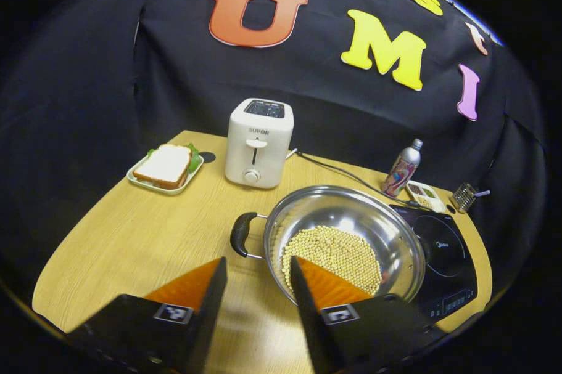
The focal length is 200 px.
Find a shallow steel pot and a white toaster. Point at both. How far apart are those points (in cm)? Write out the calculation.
Shallow steel pot: at (335, 206), depth: about 32.3 cm
White toaster: at (261, 117), depth: about 34.6 cm
Offset in the image plane: about 22.3 cm
Depth offset = 34.6 - 32.3 = 2.3 cm
Total distance = sqrt(offset in the image plane^2 + depth offset^2) = sqrt(22.3^2 + 2.3^2) = 22.4 cm
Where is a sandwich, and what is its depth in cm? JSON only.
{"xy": [162, 171], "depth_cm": 33.7}
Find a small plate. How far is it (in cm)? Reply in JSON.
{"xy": [134, 180], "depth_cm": 32.2}
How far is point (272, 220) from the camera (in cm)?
25.2
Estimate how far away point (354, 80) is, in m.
0.522
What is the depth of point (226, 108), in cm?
59.2
